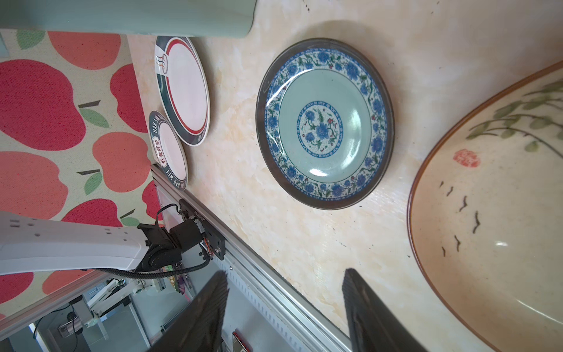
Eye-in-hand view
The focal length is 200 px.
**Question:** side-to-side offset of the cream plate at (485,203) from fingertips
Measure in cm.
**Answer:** 13.5 centimetres right.

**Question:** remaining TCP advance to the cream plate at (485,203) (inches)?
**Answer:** The cream plate at (485,203): 1.7 inches.

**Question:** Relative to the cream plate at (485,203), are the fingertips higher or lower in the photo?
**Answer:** The fingertips are lower in the photo.

